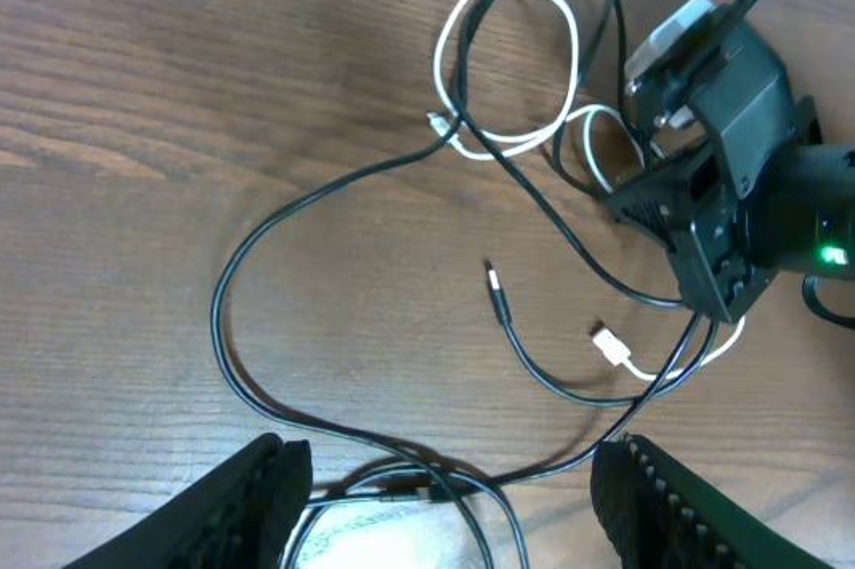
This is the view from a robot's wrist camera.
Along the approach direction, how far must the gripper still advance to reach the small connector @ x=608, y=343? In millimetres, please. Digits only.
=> 225
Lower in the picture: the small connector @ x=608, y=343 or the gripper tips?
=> the gripper tips
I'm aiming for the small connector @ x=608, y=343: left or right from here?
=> right
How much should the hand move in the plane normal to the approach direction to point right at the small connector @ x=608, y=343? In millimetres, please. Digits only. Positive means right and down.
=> 104, 119
